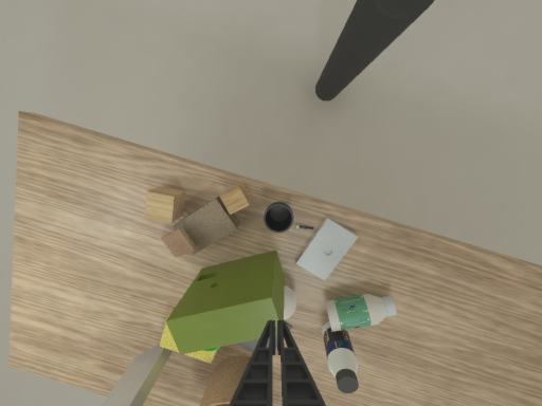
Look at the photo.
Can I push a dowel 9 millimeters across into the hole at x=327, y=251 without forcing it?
yes
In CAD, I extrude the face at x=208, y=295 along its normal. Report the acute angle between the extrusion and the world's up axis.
approximately 90°
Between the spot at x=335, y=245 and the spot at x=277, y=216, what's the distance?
approximately 106 millimeters
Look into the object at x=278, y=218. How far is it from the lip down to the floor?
approximately 34 millimeters
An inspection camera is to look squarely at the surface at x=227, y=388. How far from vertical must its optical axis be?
approximately 87°
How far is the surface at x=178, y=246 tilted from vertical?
approximately 54°
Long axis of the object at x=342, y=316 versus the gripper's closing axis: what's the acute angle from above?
approximately 13°
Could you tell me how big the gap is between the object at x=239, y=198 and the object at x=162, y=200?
approximately 66 millimeters
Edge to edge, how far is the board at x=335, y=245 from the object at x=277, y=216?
approximately 50 millimeters
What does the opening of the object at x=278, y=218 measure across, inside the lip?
approximately 40 millimeters
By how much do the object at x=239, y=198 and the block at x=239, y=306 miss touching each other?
approximately 88 millimeters
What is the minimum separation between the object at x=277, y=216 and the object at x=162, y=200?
approximately 138 millimeters
